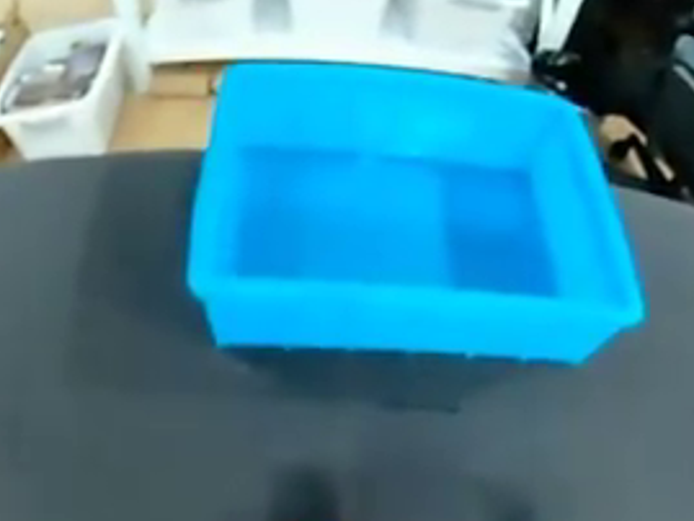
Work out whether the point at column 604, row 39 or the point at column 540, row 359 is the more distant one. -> the point at column 604, row 39
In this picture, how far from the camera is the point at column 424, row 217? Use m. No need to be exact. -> 0.36 m
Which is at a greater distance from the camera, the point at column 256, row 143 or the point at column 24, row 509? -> the point at column 256, row 143
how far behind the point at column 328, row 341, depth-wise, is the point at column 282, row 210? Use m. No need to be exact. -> 0.06 m
